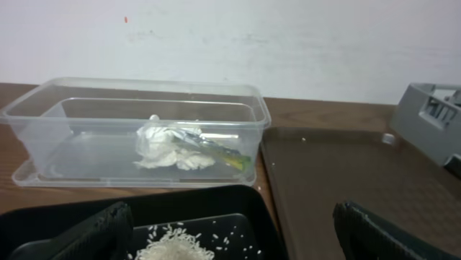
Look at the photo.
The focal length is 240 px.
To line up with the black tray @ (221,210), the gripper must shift left.
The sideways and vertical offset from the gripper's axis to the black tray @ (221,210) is 1 cm to the left and 14 cm down.
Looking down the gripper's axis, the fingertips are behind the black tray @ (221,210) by 14 cm.
